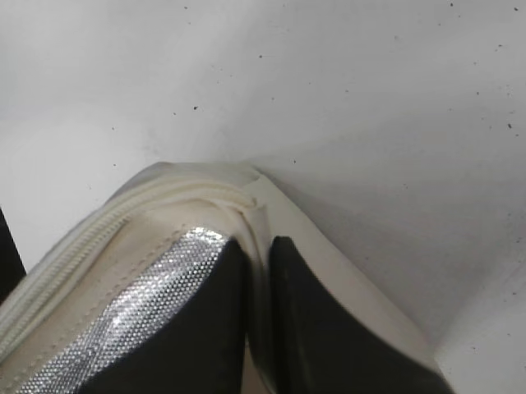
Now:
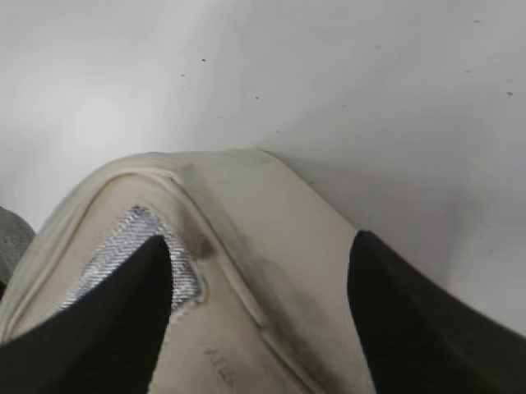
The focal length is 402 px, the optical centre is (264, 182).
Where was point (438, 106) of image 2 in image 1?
[465, 136]
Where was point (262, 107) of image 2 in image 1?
[282, 83]
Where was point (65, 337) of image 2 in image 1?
on the gripper
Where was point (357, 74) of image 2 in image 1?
[393, 78]
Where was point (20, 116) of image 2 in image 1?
[0, 9]
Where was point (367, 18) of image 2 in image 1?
[422, 24]
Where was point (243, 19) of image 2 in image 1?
out of view
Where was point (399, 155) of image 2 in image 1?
[410, 174]
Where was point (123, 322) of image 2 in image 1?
on the gripper
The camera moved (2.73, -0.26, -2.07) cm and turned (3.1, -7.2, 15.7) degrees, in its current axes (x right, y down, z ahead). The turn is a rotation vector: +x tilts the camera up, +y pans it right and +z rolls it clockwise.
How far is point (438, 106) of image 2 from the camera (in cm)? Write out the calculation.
Match in image 1: (465, 136)
Lens distortion: small
Corrected for the turn = (465, 136) rotated by (-3.1, 7.2, -15.7) degrees = (511, 92)
Parallax in x = 511 - 438 = 73 px
Pixels from centre = 511 - 264 = 247 px
Depth = (focal length · move right - pixels from centre · move ahead) / parallax = (402 · 2.73 - 247 · (-2.07)) / 73 = (1097.46 - (-511.29)) / 73 = 1608.75 / 73 = 22.0 cm
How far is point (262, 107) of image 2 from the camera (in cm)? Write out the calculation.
Match in image 1: (282, 83)
Lens distortion: small
Corrected for the turn = (282, 83) rotated by (-3.1, 7.2, -15.7) degrees = (307, 97)
Parallax in x = 307 - 262 = 45 px
Pixels from centre = 307 - 264 = 43 px
Depth = (focal length · move right - pixels from centre · move ahead) / parallax = (402 · 2.73 - 43 · (-2.07)) / 45 = (1097.46 - (-89.01)) / 45 = 1186.47 / 45 = 26.4 cm
